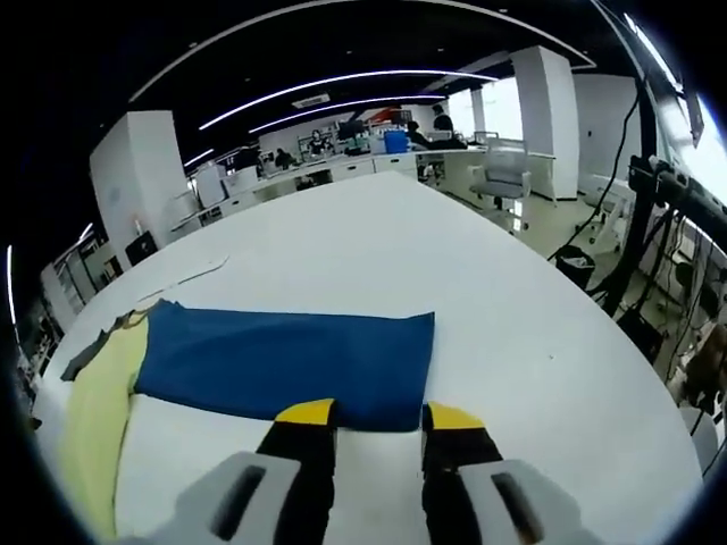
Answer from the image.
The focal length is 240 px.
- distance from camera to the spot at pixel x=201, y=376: 17 centimeters
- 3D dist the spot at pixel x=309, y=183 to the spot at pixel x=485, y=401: 487 centimeters
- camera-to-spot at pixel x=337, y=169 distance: 196 centimeters
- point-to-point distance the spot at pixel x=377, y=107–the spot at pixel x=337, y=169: 478 centimeters
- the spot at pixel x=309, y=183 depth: 426 centimeters
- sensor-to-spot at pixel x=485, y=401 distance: 13 centimeters
